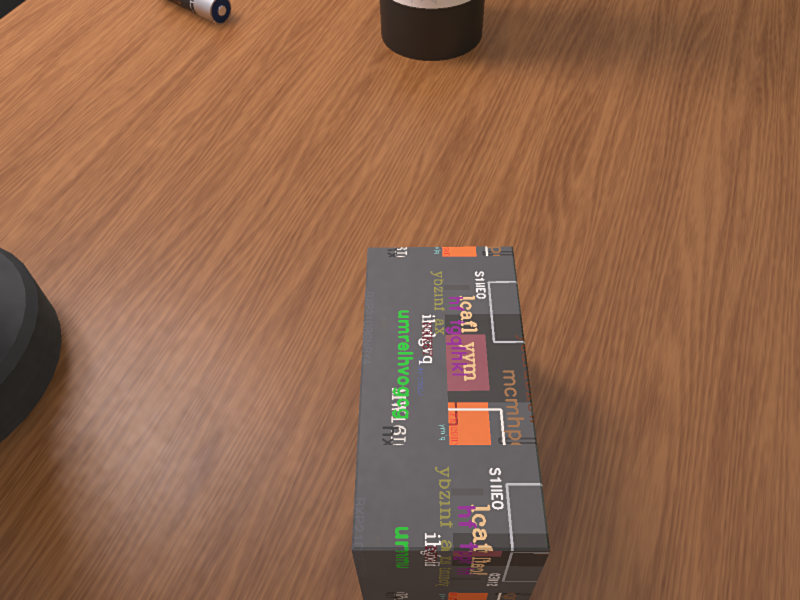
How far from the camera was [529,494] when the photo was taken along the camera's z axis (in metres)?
0.221

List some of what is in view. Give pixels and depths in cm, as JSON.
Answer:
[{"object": "box", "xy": [446, 431], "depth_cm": 23.6}]

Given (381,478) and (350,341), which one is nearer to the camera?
(381,478)

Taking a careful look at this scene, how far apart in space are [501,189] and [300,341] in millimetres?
155

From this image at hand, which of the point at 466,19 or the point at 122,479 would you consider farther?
the point at 466,19

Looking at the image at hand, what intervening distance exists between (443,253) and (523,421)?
0.267ft

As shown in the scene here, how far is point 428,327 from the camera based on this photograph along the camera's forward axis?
263 mm

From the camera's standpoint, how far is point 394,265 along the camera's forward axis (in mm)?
283

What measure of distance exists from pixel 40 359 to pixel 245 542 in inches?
5.20

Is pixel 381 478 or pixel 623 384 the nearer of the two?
pixel 381 478

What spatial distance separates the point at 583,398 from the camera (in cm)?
32.6

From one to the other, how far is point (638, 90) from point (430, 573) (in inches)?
14.51

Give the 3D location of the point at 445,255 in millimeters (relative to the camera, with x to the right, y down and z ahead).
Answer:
(19, -18, 285)

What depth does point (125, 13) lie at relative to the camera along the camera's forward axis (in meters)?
0.550

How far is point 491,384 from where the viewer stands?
24.7 centimetres

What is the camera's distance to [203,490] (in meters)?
0.302

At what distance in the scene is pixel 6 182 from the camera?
429mm

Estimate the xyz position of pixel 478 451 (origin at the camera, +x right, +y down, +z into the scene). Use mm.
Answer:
(26, 50, 231)
